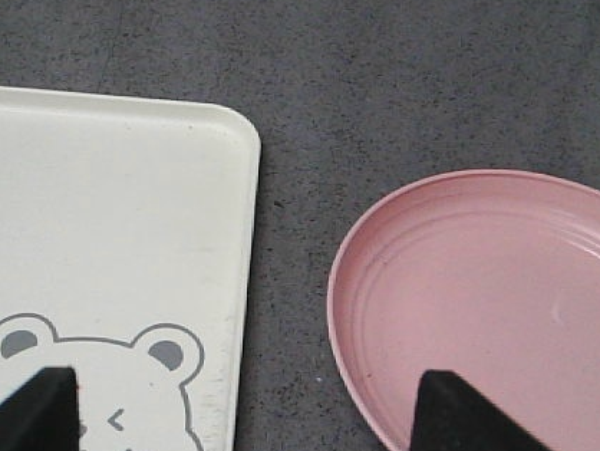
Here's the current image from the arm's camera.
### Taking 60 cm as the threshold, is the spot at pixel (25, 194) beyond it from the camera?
No.

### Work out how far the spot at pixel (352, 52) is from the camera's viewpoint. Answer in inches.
~20 in.

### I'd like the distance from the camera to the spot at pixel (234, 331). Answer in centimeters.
~33 cm.

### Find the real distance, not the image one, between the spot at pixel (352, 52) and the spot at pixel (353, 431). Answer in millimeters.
~287 mm.

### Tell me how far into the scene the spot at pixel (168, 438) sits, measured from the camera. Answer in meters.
~0.30 m.

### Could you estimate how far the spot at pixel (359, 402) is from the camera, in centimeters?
~30 cm.

